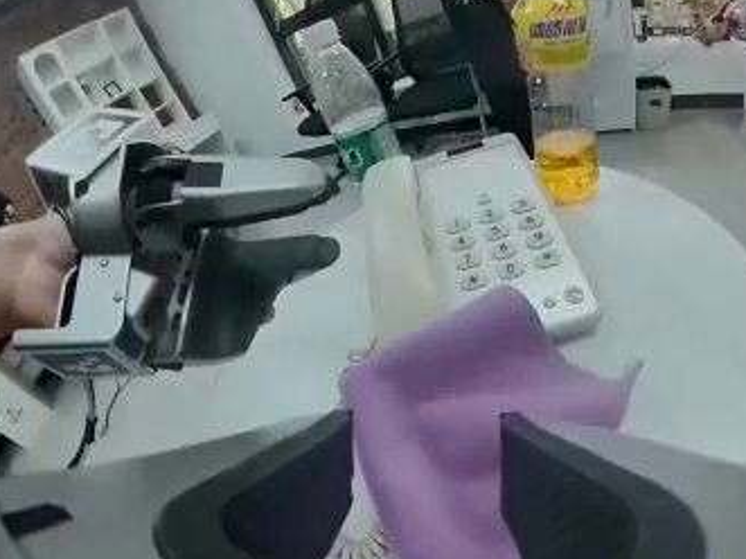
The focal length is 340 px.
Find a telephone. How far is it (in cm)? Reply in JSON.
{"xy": [456, 224], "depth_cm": 28.6}
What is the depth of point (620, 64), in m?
1.418
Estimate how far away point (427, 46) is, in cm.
173.7
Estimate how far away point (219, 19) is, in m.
2.210
